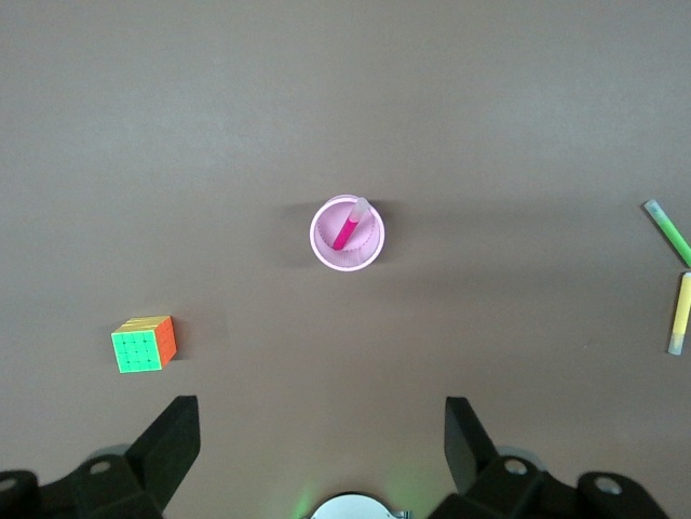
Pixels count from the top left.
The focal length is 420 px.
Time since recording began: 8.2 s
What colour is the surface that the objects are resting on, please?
Greyish beige
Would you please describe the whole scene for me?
The photo looks at a plain greyish surface holding a pale pink cup with a pink marker-like stick inside, a colourful puzzle cube to the left, and a green and a yellow marker-like stick at the right edge. Two black gripper fingers reach in from the bottom corners, with a rounded white object partly visible between them.
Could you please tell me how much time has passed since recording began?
8.2 seconds
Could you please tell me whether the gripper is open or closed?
The gripper is open, with its two black fingers spread well apart.
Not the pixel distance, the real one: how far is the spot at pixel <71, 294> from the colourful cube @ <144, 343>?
0.148 m
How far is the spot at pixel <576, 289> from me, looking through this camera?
0.628 m
